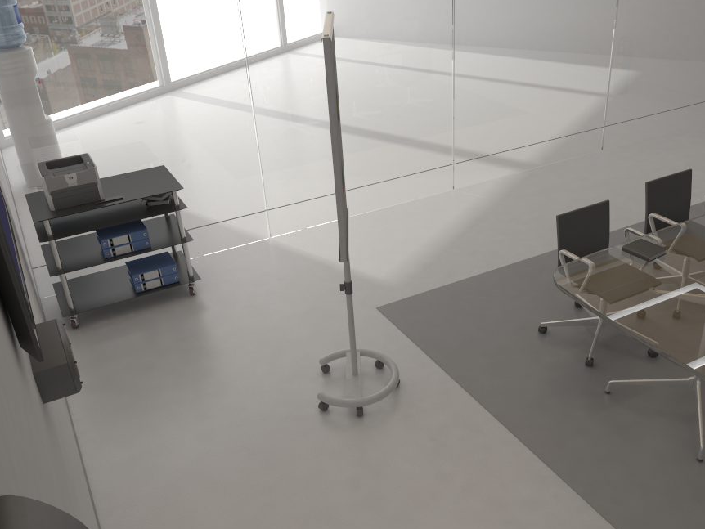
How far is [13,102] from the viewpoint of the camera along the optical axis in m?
4.96

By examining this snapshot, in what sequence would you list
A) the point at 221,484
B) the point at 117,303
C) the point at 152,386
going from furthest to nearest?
the point at 117,303 → the point at 152,386 → the point at 221,484

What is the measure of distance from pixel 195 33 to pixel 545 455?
3.77 meters

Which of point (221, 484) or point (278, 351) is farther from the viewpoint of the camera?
point (278, 351)

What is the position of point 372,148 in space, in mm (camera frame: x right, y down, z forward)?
(176, -1014, 6370)

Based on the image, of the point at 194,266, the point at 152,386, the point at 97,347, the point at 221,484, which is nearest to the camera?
the point at 221,484

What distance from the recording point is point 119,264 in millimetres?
5743

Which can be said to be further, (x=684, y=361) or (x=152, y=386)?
(x=152, y=386)

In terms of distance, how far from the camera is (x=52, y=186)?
4781 millimetres

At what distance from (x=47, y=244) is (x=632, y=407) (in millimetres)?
4120

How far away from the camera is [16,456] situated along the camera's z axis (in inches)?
46.2

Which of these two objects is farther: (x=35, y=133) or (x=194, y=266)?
(x=194, y=266)

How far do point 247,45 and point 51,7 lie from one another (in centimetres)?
136

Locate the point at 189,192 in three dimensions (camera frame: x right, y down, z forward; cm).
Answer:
(-129, -57, 577)

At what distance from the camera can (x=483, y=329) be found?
478 centimetres

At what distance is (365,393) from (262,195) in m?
2.39

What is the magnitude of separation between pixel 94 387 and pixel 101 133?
1893 millimetres

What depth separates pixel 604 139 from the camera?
7.61m

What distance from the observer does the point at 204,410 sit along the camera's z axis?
4.24 meters

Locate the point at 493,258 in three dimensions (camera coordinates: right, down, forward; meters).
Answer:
(1.11, -0.04, 5.67)

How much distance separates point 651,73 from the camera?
7543 mm

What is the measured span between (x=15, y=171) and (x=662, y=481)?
453 centimetres

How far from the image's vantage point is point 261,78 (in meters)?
5.67
